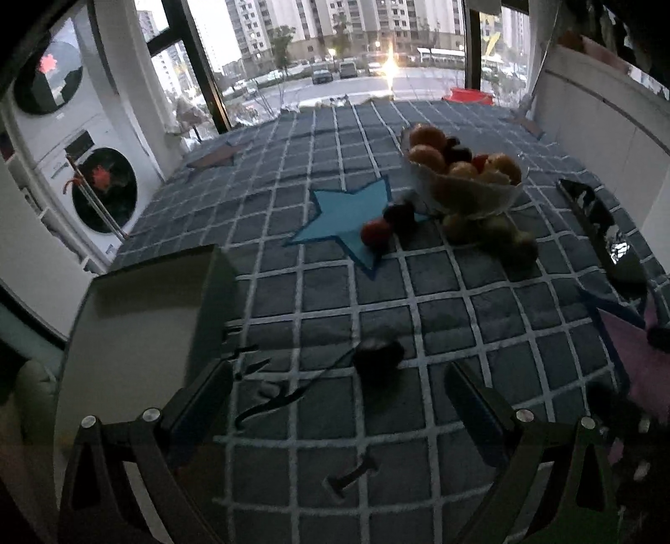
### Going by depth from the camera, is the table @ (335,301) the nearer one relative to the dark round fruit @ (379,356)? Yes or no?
No.

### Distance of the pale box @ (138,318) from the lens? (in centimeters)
About 19.8cm.

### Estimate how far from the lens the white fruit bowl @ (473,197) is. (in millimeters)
About 174mm.

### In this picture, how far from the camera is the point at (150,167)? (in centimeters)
About 135.4cm.

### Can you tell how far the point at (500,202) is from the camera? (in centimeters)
About 17.4cm.

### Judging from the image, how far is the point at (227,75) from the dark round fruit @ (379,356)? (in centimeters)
About 203.3cm.

